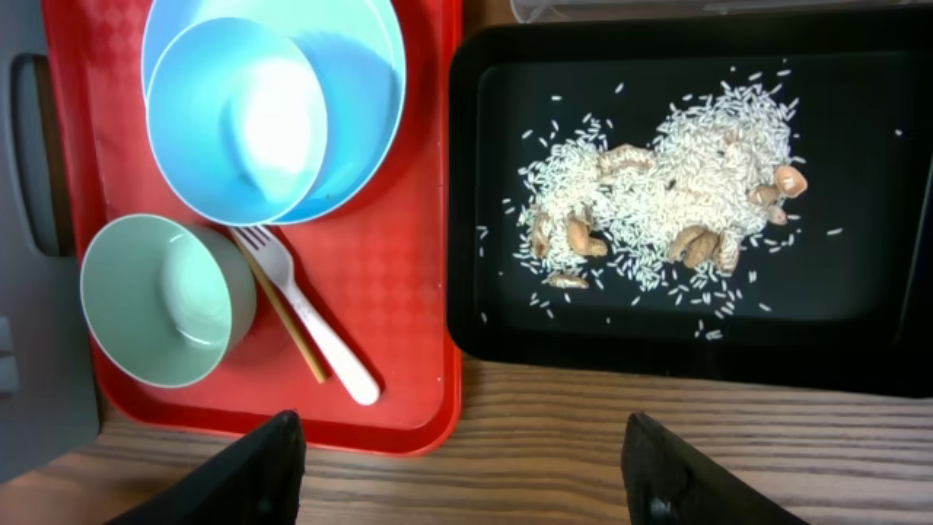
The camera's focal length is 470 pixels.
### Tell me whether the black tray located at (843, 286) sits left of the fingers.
no

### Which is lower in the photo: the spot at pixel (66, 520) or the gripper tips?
the spot at pixel (66, 520)

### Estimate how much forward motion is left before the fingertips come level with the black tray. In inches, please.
roughly 6.7 in

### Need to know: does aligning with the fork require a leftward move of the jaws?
yes

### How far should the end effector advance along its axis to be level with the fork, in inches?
roughly 9.3 in

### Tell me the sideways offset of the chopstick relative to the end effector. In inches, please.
left 5.5 in

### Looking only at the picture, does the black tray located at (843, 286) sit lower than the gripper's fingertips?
no

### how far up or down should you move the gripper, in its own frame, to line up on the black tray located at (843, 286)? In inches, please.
down 2.1 in

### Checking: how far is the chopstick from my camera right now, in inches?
roughly 13.3 in

